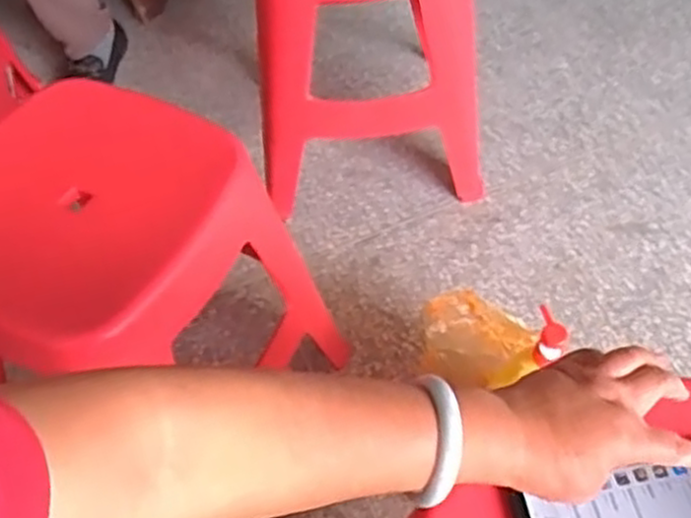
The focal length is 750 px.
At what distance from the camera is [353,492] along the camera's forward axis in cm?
41.5

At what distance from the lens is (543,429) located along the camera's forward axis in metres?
0.468

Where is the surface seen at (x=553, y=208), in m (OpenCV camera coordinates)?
(0.344, -0.085, 1.253)

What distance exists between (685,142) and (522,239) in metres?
0.360

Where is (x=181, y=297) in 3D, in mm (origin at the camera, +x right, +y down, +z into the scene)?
(-150, 35, 684)

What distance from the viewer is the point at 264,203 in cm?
76.9

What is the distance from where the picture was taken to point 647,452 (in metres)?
0.486

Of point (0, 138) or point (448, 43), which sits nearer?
point (0, 138)

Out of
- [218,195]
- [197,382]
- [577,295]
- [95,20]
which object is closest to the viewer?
[197,382]

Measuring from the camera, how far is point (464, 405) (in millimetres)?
454

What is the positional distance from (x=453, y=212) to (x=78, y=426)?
99.6 cm

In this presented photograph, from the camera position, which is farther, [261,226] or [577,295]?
[577,295]

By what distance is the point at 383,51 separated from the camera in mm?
1487

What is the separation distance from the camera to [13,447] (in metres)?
0.261

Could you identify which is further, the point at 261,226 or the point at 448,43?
the point at 448,43

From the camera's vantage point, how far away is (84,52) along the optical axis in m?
1.472

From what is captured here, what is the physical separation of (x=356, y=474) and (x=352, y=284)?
79.2 cm

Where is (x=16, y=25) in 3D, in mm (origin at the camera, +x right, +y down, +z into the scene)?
(-757, -538, 1690)

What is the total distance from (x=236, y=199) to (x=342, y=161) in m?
0.640

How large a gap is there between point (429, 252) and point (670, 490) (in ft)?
2.373

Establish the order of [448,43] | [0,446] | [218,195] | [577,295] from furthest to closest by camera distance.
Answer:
[577,295]
[448,43]
[218,195]
[0,446]

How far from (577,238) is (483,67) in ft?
1.312

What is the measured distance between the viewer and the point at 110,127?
765 mm
